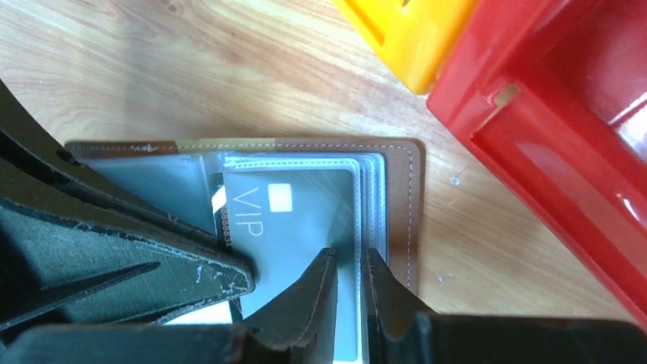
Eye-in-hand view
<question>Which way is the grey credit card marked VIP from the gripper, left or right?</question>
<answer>Left.</answer>
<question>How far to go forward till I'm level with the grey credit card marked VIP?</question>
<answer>1.4 cm.</answer>
